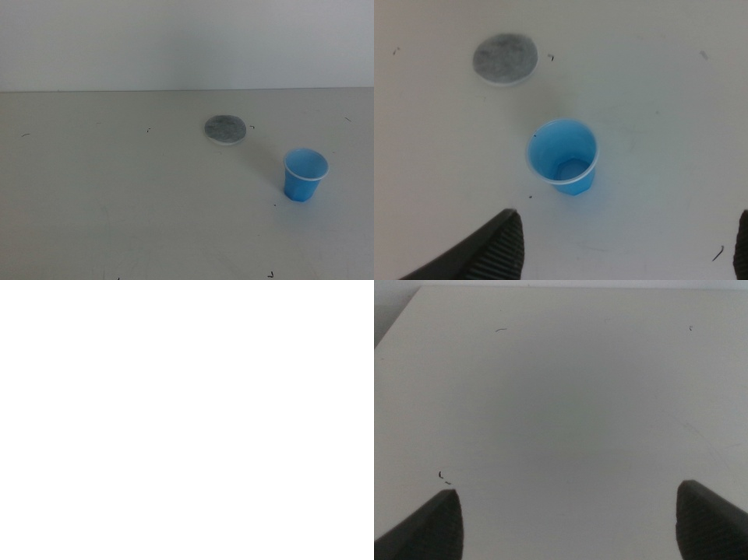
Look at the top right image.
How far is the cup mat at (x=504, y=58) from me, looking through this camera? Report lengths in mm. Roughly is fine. 464 mm.
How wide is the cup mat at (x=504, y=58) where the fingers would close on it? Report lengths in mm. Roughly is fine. 83 mm.
